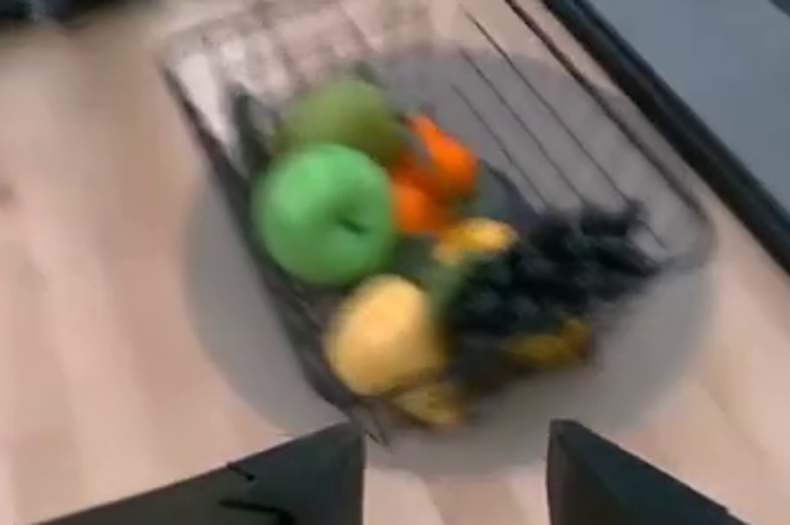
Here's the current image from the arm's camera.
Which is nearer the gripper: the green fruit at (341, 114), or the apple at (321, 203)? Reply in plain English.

The apple sits closer.

